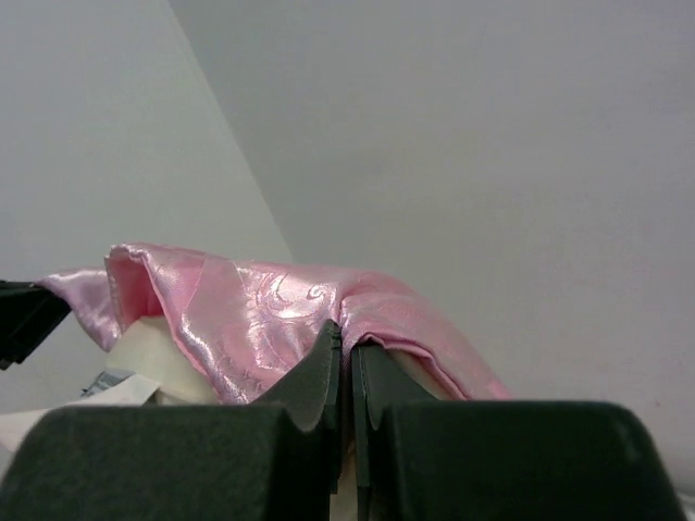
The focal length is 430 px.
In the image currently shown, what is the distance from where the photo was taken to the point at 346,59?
679 millimetres

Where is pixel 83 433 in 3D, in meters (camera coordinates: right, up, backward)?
(-0.021, -0.014, -0.033)

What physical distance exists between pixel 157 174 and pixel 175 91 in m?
0.187

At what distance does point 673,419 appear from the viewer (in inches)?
23.56

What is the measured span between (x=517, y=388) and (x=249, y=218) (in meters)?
0.702

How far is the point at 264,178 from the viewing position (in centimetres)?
100.7

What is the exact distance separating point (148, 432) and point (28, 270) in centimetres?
96.4

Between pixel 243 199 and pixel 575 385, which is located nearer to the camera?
pixel 575 385

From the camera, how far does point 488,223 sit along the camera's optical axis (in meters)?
0.643

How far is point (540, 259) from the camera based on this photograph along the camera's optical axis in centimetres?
61.5

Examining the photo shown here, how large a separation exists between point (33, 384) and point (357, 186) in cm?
71.7

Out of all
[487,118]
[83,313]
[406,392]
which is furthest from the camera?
[487,118]

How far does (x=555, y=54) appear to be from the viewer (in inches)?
18.63

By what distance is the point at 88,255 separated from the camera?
85.9 centimetres

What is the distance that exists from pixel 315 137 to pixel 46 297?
535mm

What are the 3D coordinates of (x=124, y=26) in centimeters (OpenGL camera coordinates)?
(-45.1, 47.3, -86.4)

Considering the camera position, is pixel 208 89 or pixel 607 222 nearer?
pixel 607 222

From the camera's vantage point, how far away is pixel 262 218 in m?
1.069

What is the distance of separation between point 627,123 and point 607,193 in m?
0.084

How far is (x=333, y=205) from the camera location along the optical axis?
0.875m

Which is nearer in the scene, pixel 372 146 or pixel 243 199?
pixel 372 146

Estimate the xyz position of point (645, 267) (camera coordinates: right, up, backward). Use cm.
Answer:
(37.0, -0.8, -52.1)

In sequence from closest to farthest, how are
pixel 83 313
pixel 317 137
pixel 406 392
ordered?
pixel 406 392, pixel 83 313, pixel 317 137
